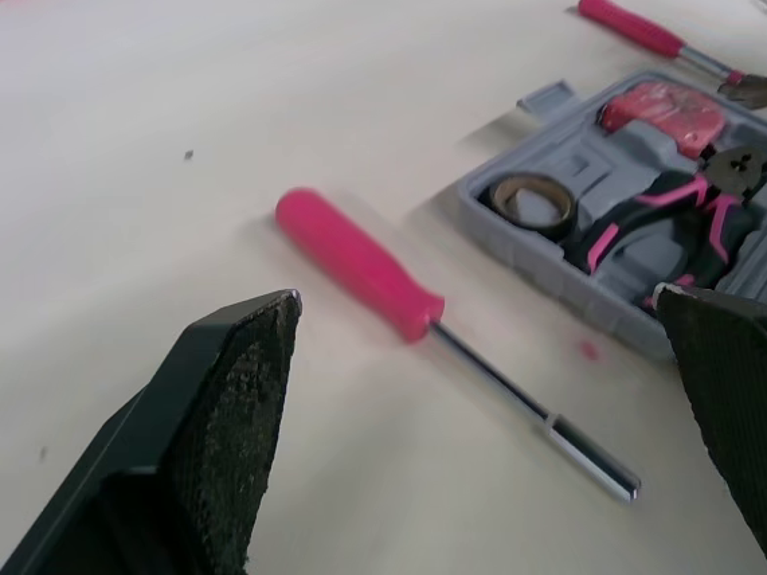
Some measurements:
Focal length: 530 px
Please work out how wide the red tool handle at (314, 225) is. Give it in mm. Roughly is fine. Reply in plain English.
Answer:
My estimate is 21 mm.
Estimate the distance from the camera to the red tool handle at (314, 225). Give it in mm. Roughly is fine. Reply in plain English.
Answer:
Somewhere near 216 mm.
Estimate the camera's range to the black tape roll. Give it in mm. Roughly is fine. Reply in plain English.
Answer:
Around 253 mm.
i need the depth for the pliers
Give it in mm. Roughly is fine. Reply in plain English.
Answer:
That's 272 mm.
